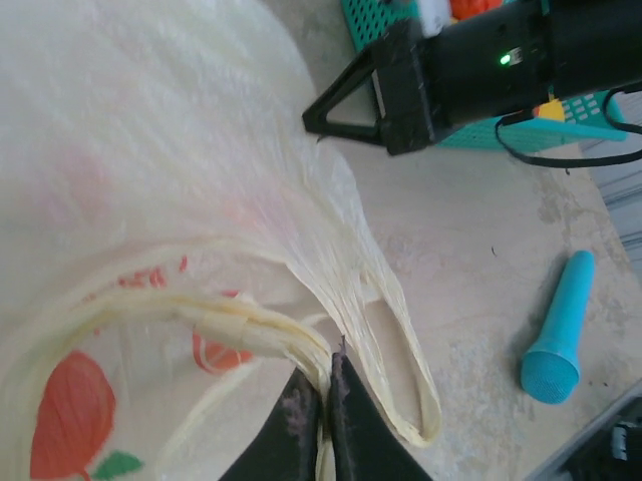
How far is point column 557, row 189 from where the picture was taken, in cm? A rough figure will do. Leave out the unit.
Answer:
56
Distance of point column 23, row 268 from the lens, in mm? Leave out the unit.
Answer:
207
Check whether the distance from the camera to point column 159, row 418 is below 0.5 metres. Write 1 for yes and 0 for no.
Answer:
1
